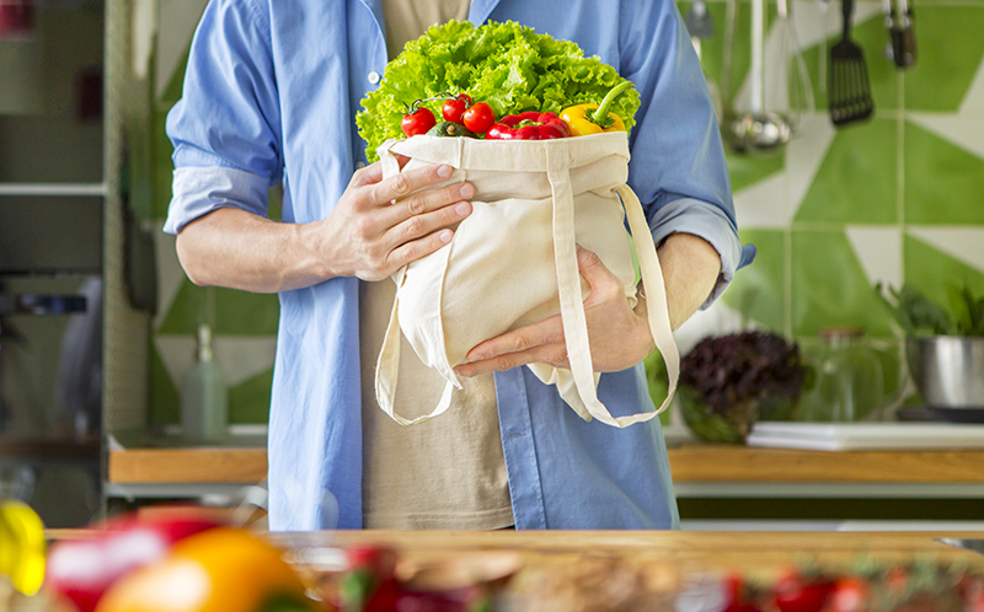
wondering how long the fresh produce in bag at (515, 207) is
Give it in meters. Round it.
0.5
